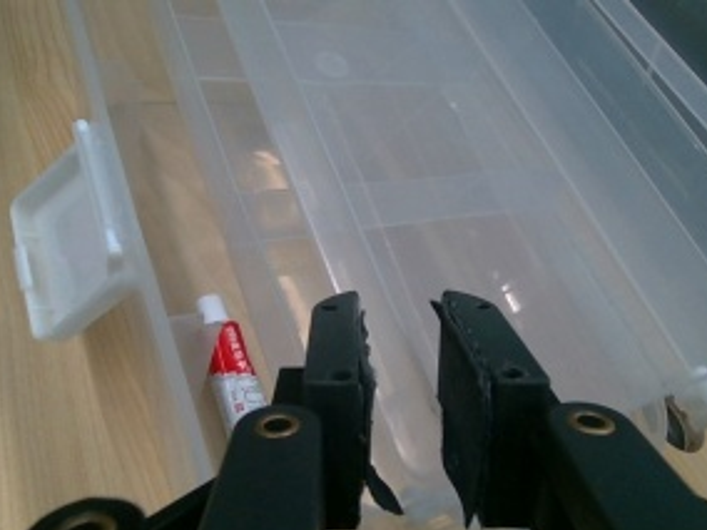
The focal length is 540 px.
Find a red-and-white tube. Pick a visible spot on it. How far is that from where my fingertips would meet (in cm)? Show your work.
Where the fingertips would meet: at (397, 340), depth ~ 11.2 cm
Red-and-white tube: at (232, 376), depth ~ 24.8 cm
Forward = object depth - fingertip depth = 24.8 - 11.2 = 13.6 cm
Right of the fingertips ~ -6.5 cm
Down from the fingertips ~ 2.7 cm
Distance = sqrt(forward**2 + right**2 + down**2) = sqrt(13.6**2 + (-6.5)**2 + 2.7**2) = 15.3 cm
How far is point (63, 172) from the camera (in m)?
0.210
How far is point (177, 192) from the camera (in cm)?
31.9
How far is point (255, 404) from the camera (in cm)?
24.7
